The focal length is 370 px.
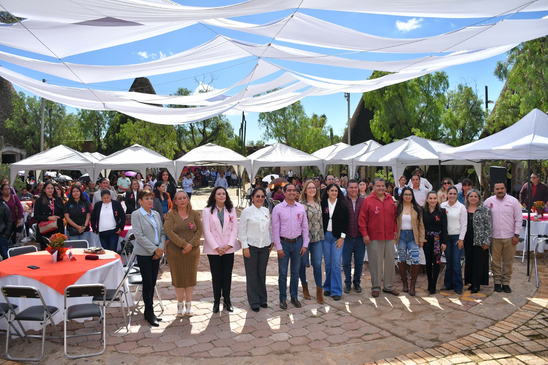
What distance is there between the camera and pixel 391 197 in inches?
214

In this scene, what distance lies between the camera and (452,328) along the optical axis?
4305mm

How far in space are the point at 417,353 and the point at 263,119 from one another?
1327 inches

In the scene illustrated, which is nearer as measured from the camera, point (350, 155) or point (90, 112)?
point (350, 155)

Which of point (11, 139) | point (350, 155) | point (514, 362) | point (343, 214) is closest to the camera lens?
point (514, 362)

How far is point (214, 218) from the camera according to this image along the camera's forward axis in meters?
4.72

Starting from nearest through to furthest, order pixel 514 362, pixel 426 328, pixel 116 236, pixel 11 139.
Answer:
1. pixel 514 362
2. pixel 426 328
3. pixel 116 236
4. pixel 11 139

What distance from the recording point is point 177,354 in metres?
3.74

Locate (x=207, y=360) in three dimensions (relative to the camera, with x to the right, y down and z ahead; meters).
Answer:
(-0.64, 1.71, 3.60)

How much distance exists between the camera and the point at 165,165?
45.3 feet

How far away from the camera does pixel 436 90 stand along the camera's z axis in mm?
23203

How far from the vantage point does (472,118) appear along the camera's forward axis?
23.8 metres

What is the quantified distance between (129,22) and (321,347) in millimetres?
4413

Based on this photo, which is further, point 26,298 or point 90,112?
point 90,112

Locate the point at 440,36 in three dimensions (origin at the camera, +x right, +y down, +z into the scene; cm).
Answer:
(228, -200, 512)

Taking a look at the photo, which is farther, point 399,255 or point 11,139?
point 11,139

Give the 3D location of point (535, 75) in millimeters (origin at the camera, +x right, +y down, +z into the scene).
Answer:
(8790, -3603, 12586)

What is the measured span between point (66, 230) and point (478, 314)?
6.64 meters

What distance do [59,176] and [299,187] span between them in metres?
16.4

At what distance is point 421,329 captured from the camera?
4.27 m

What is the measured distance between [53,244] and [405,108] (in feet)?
69.3

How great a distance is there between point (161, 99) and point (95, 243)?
3.13 metres

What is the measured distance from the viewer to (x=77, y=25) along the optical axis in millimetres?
4664
